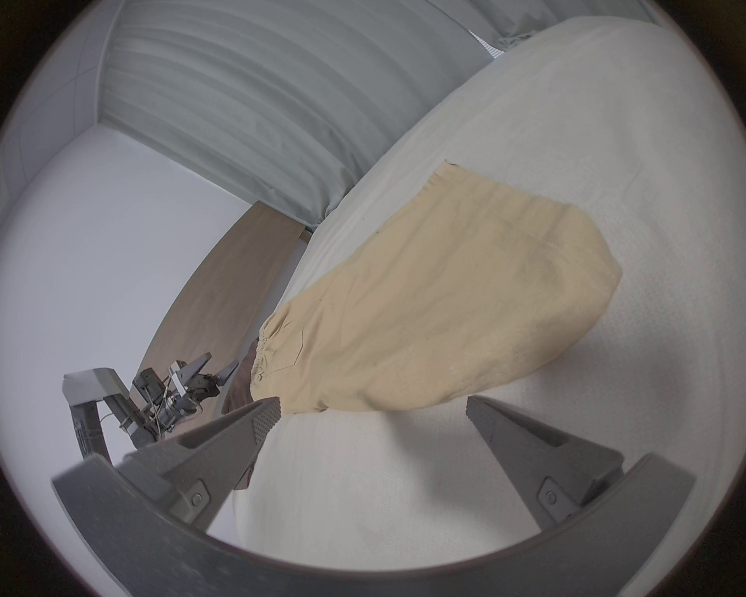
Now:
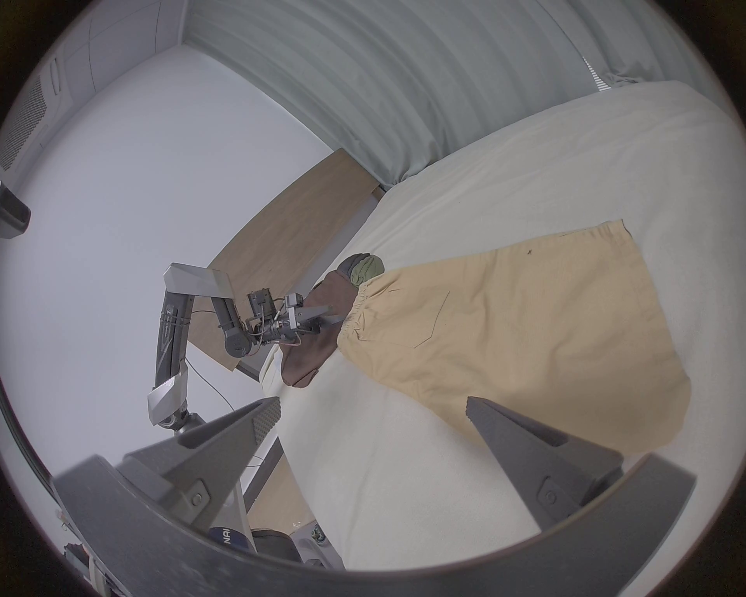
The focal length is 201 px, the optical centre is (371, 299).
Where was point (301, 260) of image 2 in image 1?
[236, 329]
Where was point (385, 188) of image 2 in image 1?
[311, 229]
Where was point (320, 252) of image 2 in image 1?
[256, 315]
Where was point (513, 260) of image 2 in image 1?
[415, 277]
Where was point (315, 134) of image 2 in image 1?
[230, 192]
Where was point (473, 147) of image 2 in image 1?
[381, 161]
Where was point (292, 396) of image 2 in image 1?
[240, 496]
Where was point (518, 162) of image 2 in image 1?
[419, 151]
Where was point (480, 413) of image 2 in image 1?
on the gripper
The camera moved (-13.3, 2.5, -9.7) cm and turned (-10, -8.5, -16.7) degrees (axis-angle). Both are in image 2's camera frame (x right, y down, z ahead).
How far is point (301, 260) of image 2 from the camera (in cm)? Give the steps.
In image 1: (236, 329)
Lens distortion: too large to triangulate
Depth by eye ≈ 104.0 cm
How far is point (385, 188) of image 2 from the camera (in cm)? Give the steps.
In image 1: (311, 229)
Lens distortion: too large to triangulate
Depth by eye ≈ 136.3 cm
